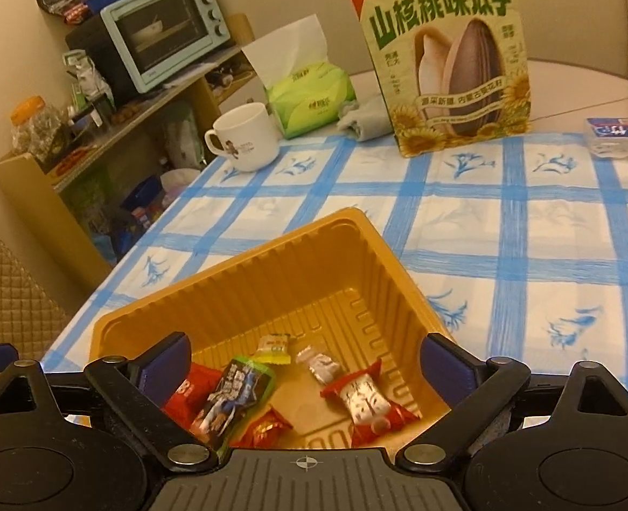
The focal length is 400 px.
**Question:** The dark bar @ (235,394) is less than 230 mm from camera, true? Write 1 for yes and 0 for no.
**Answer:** 0

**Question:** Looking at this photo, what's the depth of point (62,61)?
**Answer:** 1016 mm

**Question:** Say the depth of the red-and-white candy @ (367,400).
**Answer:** 253 mm

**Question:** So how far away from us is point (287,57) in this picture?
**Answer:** 596 mm

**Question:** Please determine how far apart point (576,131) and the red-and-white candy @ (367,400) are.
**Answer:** 446 mm

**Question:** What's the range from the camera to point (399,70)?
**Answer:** 413 mm

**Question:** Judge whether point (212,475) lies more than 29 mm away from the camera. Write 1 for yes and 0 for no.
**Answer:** 1

